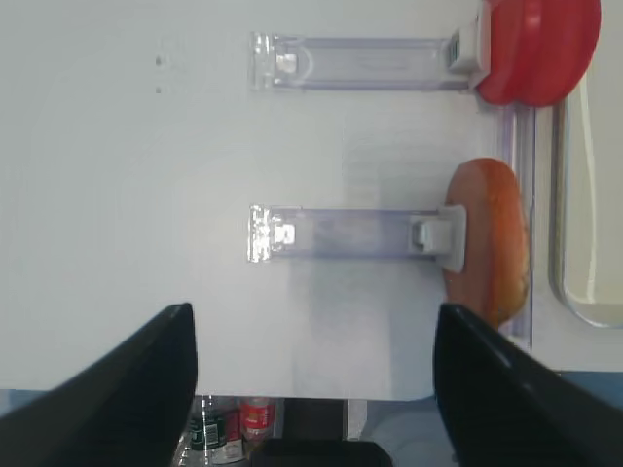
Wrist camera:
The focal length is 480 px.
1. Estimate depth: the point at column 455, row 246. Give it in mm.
270 mm.
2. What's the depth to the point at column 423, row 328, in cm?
32.0 cm.
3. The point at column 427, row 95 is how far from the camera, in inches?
12.6 in.
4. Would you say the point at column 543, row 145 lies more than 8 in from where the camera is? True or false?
True.
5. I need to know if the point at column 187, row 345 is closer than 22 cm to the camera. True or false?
True.
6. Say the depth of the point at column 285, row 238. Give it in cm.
32.1 cm.
